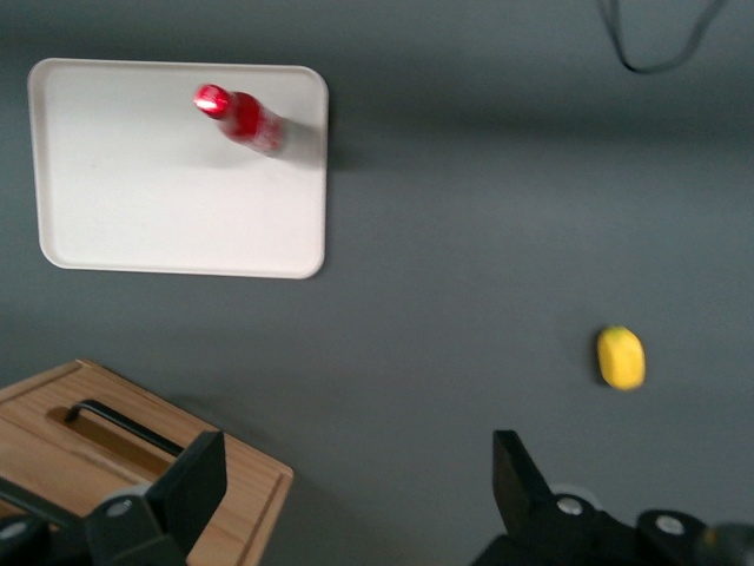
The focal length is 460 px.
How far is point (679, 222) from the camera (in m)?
0.59
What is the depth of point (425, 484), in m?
0.64
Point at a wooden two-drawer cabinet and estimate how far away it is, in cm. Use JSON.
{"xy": [107, 473], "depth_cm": 46.2}
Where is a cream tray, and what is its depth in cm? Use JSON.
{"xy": [143, 201], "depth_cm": 59.4}
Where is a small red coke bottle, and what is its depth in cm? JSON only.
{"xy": [242, 116], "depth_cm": 43.6}
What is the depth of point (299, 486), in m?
0.65
